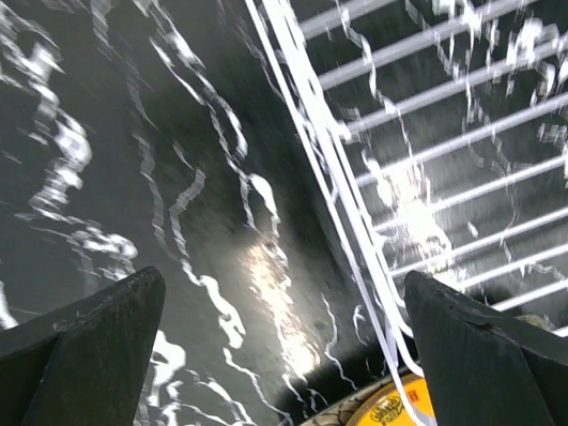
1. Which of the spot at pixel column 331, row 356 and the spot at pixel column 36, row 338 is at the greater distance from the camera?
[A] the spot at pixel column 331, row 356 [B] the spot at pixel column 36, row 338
[A] the spot at pixel column 331, row 356
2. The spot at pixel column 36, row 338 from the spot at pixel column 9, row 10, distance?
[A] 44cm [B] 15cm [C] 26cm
[C] 26cm
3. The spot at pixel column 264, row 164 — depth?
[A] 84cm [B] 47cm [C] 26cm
[C] 26cm
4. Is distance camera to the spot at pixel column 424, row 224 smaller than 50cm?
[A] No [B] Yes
[B] Yes
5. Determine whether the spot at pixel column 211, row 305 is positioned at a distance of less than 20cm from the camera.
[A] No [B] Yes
[A] No
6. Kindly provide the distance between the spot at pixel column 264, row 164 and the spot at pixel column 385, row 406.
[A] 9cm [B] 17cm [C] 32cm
[B] 17cm
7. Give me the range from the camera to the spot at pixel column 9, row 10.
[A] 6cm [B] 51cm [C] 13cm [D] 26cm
[D] 26cm
